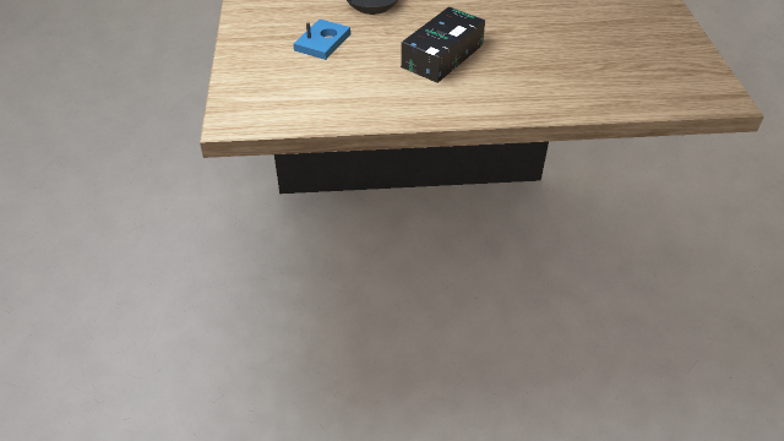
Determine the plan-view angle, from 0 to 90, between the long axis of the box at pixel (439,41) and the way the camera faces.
36 degrees
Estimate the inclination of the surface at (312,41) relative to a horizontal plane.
2 degrees
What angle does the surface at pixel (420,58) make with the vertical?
1 degree
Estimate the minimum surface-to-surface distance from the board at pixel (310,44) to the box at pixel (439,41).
4.3 inches
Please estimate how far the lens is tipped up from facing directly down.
44 degrees
